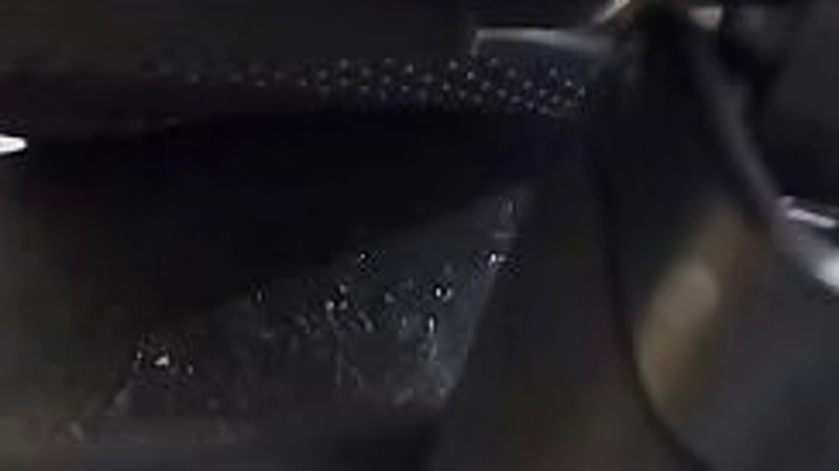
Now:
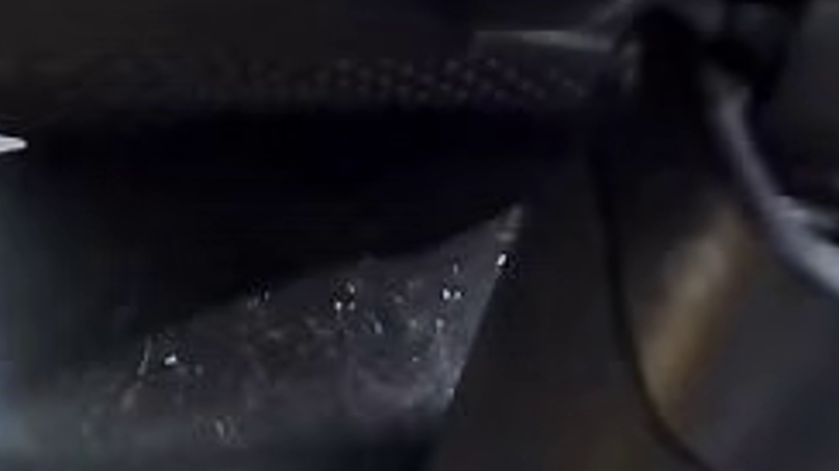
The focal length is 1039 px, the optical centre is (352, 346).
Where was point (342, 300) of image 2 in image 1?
moved
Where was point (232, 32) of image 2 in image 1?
on the gripper
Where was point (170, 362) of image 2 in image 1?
moved
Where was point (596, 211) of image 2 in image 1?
on the gripper
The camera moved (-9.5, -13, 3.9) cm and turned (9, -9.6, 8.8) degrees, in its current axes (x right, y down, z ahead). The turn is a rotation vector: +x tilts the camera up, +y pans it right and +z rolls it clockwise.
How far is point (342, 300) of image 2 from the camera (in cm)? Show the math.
In image 1: it moved, so can't triangulate
Depth by eye ~ 8.3 cm
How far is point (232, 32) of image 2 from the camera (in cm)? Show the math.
In image 1: it moves with the camera, so can't triangulate
Depth by eye ~ 6.5 cm
